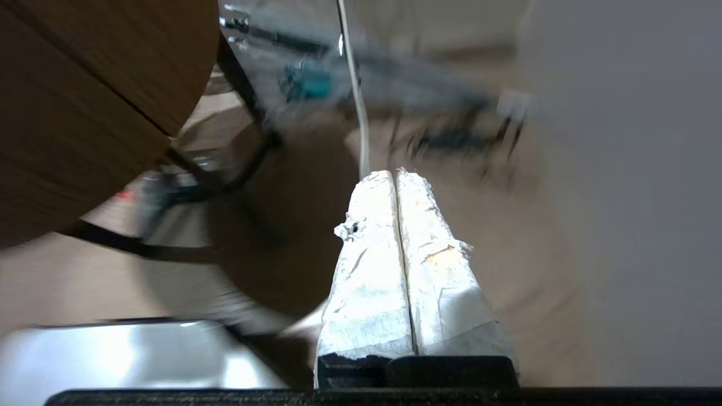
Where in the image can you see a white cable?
[355, 83]

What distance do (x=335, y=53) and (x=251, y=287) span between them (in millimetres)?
471

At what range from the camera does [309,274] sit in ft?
2.320

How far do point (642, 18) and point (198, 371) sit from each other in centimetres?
64.2

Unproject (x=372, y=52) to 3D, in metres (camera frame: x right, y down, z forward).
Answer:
(0.022, -0.285, 0.675)

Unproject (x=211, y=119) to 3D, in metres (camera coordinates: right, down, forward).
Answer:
(-0.339, -0.194, 0.820)

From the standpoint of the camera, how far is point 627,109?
445mm

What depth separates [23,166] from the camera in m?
0.225

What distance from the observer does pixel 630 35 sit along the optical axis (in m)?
0.428

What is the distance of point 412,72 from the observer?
0.693 metres

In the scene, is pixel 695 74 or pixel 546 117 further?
pixel 546 117

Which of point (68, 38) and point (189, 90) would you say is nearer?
point (68, 38)

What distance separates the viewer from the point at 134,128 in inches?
10.59

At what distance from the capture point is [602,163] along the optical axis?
510 mm

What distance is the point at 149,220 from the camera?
29.77 inches

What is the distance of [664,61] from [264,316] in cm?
69.6

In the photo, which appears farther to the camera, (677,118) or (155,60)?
(677,118)

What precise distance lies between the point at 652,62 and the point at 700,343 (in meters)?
0.303
